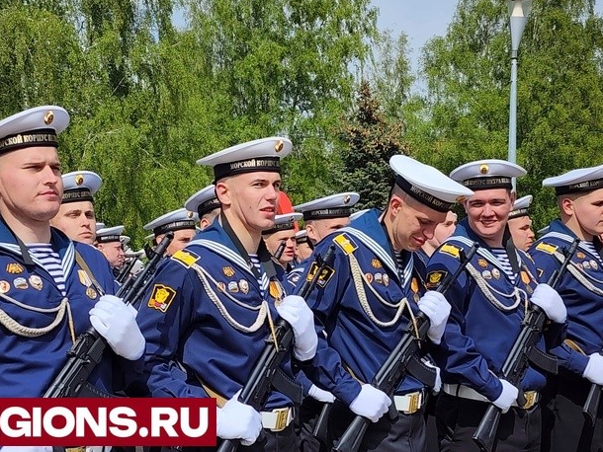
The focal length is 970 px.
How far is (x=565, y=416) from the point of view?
520 cm

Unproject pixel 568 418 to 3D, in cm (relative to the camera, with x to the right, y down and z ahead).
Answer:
(142, 103, 520)

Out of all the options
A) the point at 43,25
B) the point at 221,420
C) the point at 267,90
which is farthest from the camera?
the point at 267,90

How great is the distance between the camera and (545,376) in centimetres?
517

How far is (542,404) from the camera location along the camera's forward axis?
5.30 metres

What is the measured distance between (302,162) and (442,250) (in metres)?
27.1

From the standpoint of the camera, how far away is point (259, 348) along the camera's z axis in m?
3.95

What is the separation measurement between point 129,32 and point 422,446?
2076 centimetres

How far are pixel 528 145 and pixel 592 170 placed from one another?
2433 centimetres

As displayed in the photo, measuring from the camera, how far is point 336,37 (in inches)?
1268

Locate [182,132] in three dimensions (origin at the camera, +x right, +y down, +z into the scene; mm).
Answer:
(-2936, -2301, 23849)

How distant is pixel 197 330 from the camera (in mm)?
3931

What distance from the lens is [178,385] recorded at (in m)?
3.71

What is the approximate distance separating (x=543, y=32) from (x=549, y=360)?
30.6m

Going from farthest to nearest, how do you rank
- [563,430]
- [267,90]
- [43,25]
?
1. [267,90]
2. [43,25]
3. [563,430]

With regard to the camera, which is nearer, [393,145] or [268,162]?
[268,162]

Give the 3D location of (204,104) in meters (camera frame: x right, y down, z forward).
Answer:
(-2.69, -3.37, 26.80)

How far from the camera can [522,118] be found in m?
30.0

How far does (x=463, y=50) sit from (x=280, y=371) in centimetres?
3372

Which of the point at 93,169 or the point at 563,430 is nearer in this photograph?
the point at 563,430

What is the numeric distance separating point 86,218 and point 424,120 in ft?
93.3

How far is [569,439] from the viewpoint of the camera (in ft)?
16.9

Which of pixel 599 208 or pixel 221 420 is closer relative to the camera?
pixel 221 420
